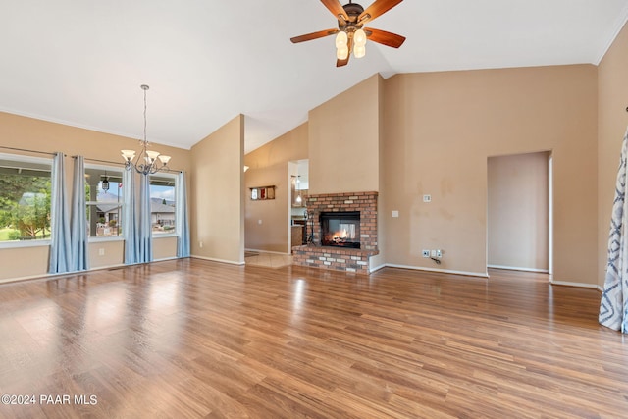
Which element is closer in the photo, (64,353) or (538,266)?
(64,353)

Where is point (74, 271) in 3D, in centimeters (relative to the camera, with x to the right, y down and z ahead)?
(-452, 116, 521)

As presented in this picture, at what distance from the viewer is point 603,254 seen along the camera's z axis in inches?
150

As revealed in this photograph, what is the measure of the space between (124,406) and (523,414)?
7.43ft

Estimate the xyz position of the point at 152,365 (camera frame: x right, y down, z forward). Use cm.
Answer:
(-120, 116, 205)

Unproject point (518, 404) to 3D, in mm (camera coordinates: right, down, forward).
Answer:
(1196, 1142, 1616)

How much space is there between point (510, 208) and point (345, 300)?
13.2ft

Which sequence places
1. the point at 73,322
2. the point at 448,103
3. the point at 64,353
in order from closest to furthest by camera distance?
the point at 64,353, the point at 73,322, the point at 448,103

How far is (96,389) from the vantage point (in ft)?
5.82

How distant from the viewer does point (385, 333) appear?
8.44 ft

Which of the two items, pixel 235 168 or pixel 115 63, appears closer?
pixel 115 63

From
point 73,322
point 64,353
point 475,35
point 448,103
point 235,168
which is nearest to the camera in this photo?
point 64,353

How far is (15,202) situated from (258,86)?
4.71 meters

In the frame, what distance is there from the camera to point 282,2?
11.3 feet

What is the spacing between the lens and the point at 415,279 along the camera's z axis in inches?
183

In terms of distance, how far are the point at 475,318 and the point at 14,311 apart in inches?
204

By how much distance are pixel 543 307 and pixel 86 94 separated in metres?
7.21

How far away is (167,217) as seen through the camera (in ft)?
22.7

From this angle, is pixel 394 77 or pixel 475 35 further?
pixel 394 77

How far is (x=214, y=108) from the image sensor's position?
556cm

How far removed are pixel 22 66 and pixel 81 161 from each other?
1.94m

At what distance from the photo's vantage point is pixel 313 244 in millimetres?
6070

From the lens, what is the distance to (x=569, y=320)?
2.88 metres
